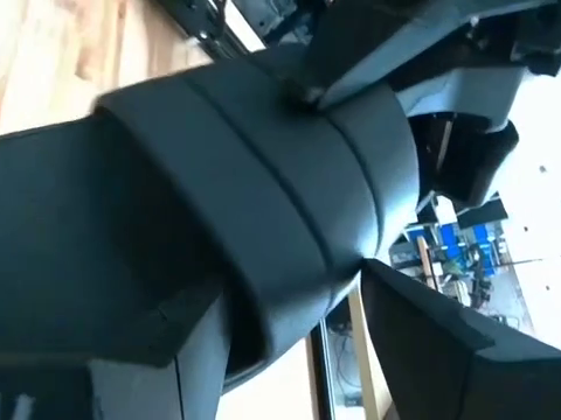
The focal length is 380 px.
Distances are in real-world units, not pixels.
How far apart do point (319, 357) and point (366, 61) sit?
566 mm

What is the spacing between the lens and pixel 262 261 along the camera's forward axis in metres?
0.090

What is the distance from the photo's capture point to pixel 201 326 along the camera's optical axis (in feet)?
0.230

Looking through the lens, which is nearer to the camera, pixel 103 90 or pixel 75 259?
pixel 75 259

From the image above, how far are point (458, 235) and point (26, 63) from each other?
3.671 metres

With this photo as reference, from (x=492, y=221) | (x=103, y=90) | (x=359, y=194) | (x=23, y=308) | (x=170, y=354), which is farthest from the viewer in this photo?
(x=492, y=221)

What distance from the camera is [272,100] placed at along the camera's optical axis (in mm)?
108

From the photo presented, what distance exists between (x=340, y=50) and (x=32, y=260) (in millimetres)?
96

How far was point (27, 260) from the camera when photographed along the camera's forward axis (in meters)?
0.090

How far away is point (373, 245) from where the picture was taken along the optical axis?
0.368 feet

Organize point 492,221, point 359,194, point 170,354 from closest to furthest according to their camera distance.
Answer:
point 170,354, point 359,194, point 492,221

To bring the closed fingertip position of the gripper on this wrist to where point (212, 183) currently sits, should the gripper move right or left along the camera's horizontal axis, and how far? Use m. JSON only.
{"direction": "left", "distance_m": 0.023}

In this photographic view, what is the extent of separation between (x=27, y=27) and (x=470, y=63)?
12.15 inches

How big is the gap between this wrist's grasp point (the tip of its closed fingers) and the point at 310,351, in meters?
0.528

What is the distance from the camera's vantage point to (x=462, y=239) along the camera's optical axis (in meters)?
3.475

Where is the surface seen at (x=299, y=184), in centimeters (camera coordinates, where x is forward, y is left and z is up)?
(9.9, -0.5, 0.6)

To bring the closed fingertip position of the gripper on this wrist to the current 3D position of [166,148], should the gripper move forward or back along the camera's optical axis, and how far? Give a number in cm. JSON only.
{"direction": "back", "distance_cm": 1.8}

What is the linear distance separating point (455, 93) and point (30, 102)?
0.910 ft

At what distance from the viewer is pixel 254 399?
1.389 ft

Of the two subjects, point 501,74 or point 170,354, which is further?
point 501,74

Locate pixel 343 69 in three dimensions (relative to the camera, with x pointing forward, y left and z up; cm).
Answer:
(10.2, -1.7, 3.8)

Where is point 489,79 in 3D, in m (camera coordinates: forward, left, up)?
(0.125, -0.067, 0.042)

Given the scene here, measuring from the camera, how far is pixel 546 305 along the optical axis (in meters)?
3.549

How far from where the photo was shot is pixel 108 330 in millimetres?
91

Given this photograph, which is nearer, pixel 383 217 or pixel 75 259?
pixel 75 259

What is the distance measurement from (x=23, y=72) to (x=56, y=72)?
0.029 meters

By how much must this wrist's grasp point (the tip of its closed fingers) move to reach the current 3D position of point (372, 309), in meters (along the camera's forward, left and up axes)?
(-0.012, -0.016, -0.007)
